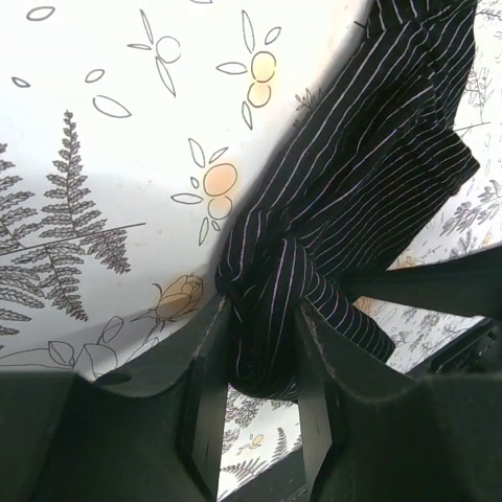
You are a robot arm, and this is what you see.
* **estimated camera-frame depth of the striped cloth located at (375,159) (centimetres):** 15
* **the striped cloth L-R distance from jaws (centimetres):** 4 to the right
